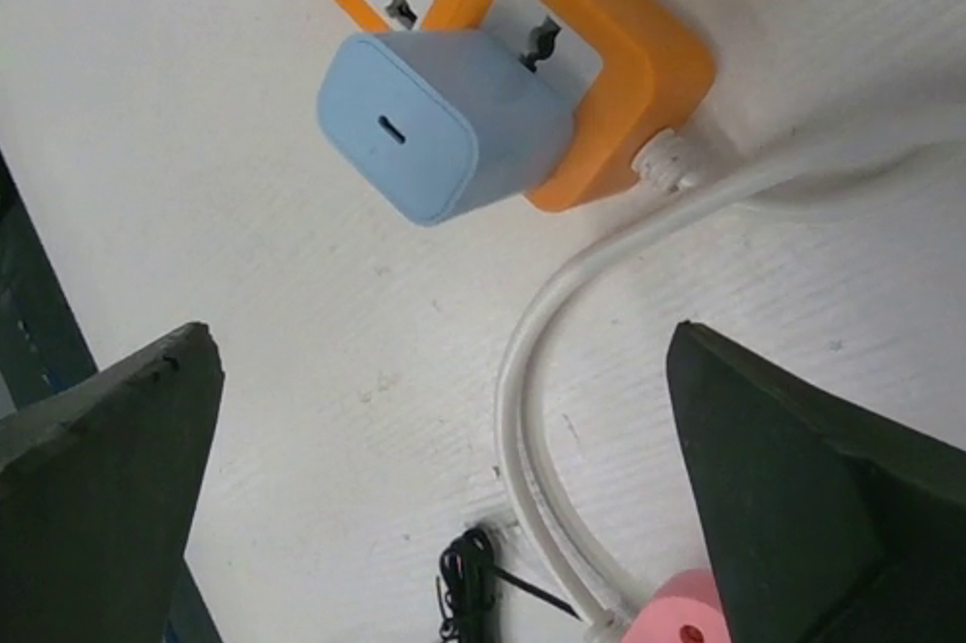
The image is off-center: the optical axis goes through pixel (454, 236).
Prompt: From the gripper's fingertips, what is the position of the light blue charger plug, in inches? Axes: x forward, y left, z up.
Response: (0.7, 0.0, 1.6)

